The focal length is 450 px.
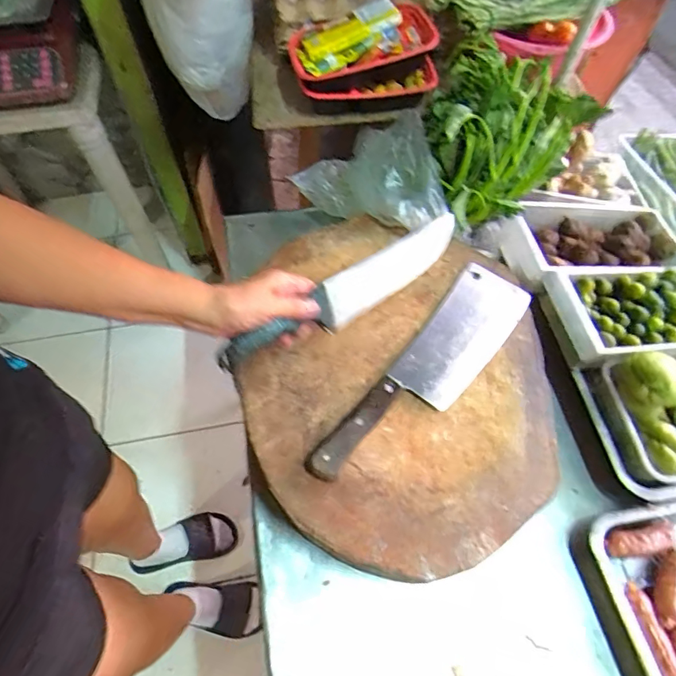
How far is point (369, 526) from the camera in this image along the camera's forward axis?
469 mm

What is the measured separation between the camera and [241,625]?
40.44 inches

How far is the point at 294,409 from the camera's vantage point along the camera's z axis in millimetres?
524

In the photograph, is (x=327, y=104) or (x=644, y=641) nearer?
(x=644, y=641)

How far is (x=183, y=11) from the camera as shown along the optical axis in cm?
70.8

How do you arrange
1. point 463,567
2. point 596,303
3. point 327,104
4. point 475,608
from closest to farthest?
point 463,567
point 475,608
point 596,303
point 327,104

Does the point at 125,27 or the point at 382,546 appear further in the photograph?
the point at 125,27

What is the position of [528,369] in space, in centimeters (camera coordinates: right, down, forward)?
(23.5, 3.9, 56.0)

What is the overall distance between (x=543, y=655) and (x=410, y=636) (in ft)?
0.480

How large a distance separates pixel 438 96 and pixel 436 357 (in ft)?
1.421

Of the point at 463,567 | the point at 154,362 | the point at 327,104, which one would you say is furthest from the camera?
the point at 154,362

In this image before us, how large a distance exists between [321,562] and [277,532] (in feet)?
0.208

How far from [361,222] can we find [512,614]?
536mm

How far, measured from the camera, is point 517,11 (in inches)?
28.94

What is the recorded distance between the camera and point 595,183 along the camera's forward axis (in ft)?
2.452

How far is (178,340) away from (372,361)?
0.940 m

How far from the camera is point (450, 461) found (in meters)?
0.507

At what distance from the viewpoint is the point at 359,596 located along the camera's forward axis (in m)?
0.519

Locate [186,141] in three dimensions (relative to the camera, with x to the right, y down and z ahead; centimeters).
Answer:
(-37.0, -48.0, 110.6)

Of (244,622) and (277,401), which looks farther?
(244,622)

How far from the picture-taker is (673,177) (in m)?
0.762

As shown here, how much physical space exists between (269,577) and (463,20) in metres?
0.823

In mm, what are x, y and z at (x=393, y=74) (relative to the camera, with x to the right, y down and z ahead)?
(86, -406, 697)
